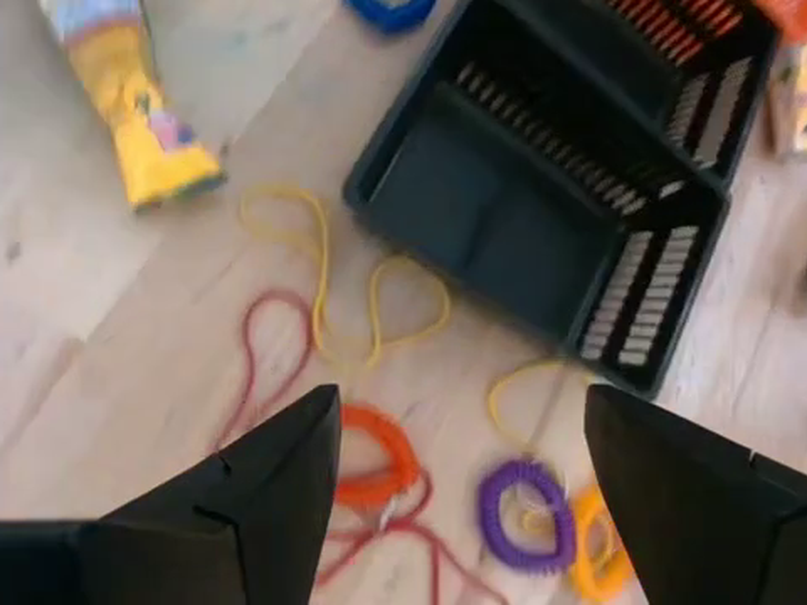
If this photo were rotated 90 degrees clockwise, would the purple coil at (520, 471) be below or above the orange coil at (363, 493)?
Below.
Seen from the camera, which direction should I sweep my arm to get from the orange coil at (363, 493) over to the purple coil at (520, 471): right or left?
Right.
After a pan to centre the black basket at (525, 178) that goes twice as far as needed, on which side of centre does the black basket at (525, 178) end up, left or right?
Left.
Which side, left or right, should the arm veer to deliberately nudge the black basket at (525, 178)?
Right.
